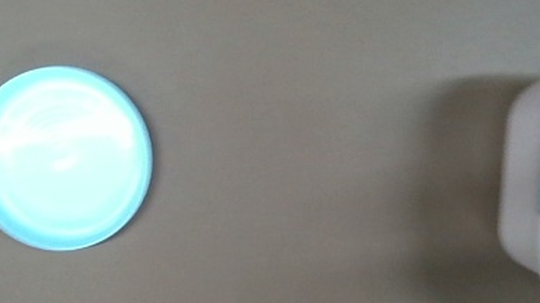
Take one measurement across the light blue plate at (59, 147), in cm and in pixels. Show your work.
Real size ≈ 18.8 cm
Edges: (59, 66), (59, 249)
Size in pixels = 249 − 66 = 183 px
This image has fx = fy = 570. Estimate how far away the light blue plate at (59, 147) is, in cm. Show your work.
Depth = focal length × real size / size in pixels = 570 × 18.8 / 183 = 58.6 cm
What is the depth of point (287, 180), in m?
0.604
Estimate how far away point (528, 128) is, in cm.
51.5
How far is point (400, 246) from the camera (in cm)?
61.2
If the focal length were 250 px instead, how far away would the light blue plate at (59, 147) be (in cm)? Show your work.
Depth = focal length × real size / size in pixels = 250 × 18.8 / 183 = 25.7 cm
